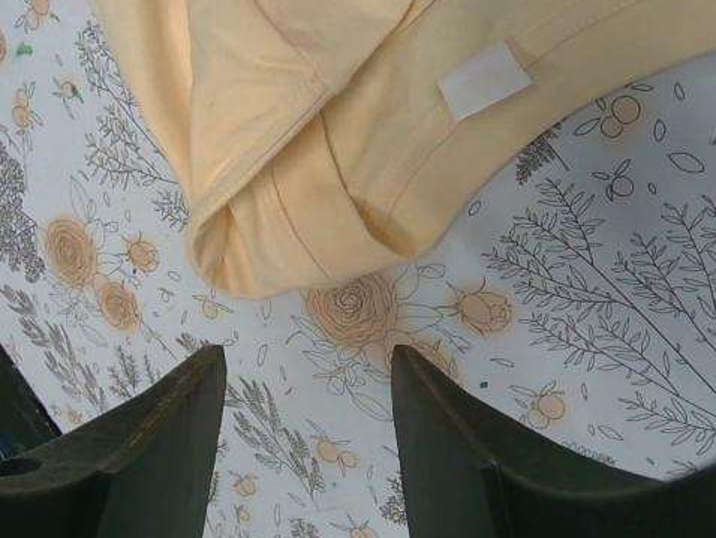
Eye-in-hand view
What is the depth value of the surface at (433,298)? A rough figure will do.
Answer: Around 24 cm
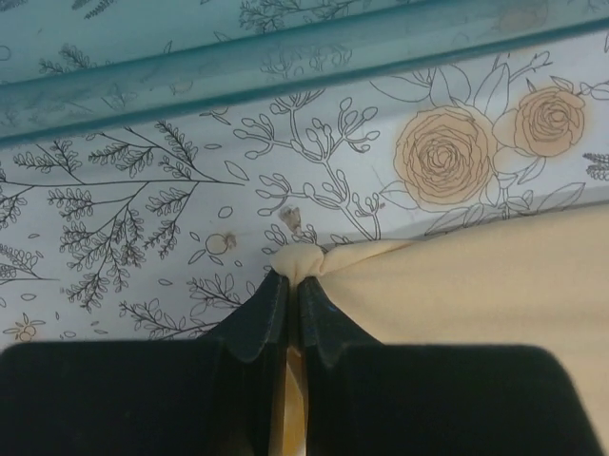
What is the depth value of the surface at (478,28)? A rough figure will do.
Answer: Around 14 cm
